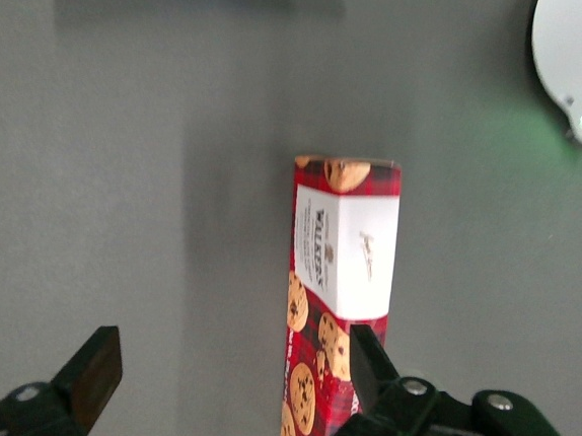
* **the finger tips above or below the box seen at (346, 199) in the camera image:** below
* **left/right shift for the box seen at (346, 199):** right by 62 millimeters
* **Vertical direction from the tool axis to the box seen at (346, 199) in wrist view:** up
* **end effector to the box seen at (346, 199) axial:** 70 millimeters
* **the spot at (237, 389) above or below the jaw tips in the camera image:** below
